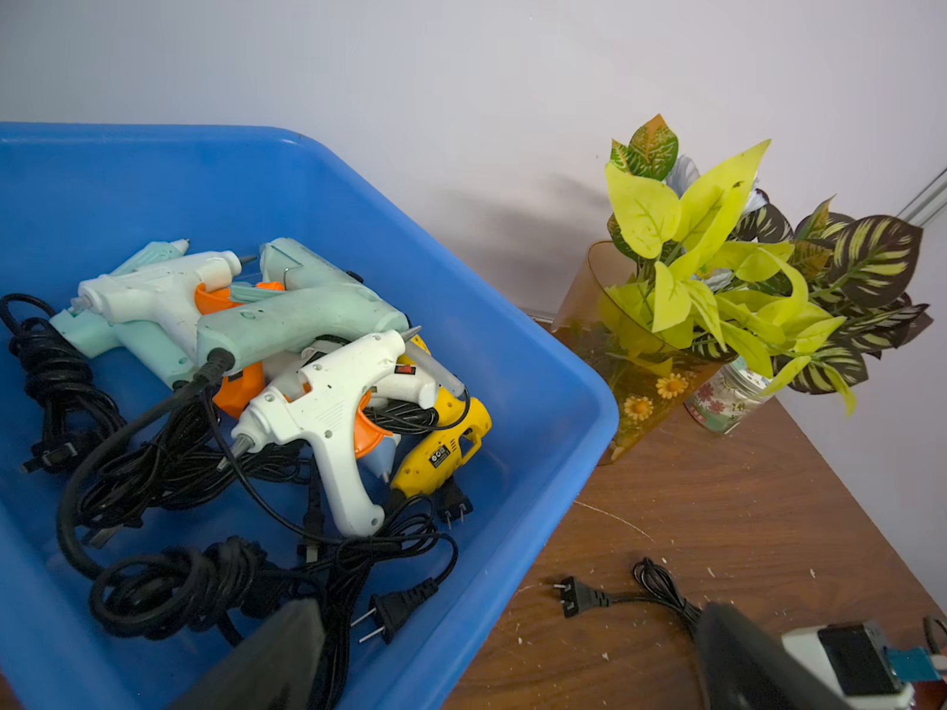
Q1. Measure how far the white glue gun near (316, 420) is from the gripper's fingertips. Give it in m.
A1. 0.187m

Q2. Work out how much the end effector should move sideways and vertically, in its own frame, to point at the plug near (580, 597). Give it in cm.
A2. 6.4cm right; 19.9cm down

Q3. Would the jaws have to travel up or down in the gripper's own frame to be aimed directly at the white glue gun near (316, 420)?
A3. down

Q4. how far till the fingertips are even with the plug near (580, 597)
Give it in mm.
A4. 151mm

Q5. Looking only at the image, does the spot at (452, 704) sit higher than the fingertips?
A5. no

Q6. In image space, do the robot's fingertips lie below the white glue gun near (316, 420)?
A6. yes

